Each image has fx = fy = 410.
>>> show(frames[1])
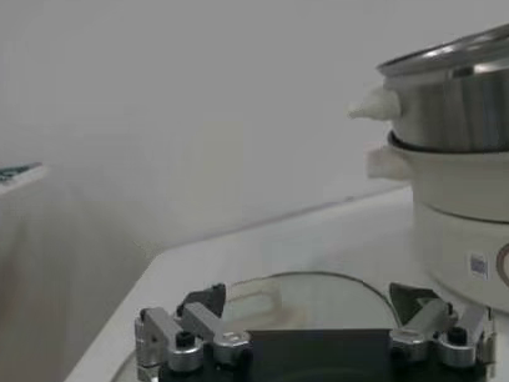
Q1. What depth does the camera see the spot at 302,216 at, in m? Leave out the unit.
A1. 0.713

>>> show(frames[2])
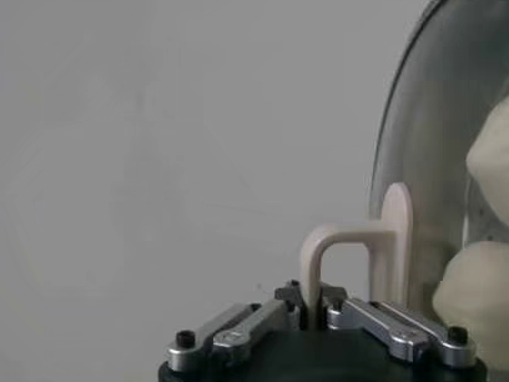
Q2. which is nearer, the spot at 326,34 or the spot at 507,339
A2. spot at 507,339

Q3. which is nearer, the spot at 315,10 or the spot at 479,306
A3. spot at 479,306

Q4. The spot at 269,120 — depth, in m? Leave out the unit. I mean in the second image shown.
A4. 0.480

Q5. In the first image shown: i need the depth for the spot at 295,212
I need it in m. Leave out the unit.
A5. 0.729

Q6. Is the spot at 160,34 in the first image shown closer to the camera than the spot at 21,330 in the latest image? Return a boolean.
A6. False

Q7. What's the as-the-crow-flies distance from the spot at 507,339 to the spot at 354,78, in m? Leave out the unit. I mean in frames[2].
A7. 0.331

